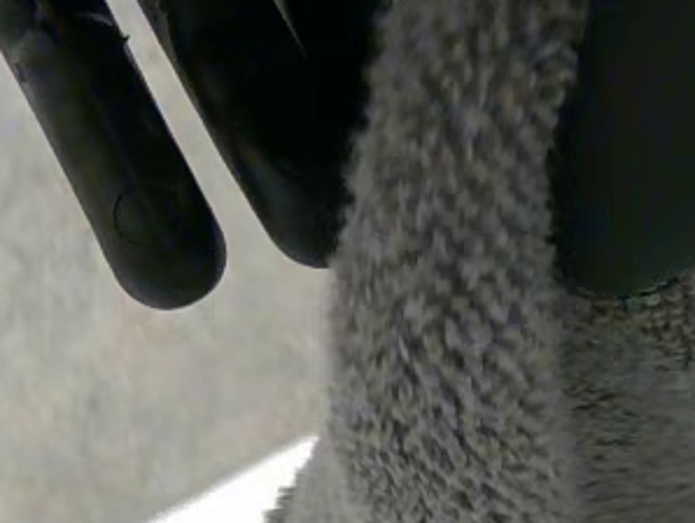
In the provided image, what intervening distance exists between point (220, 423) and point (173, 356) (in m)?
0.064

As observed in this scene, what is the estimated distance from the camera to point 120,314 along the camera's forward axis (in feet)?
2.231

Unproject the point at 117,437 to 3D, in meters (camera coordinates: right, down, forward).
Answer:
(-0.167, 0.130, 0.686)

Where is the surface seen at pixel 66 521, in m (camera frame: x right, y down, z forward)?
(-0.202, 0.189, 0.678)

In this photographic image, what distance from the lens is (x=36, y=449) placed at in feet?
2.192

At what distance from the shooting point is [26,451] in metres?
0.667

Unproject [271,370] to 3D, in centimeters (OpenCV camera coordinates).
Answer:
(-5.8, 8.5, 72.0)

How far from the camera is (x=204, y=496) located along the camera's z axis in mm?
702

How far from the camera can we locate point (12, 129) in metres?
0.646

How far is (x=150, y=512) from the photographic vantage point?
27.41 inches

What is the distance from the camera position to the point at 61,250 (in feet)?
2.177

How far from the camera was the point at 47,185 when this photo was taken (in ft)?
2.154

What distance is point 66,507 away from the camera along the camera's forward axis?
2.222 feet
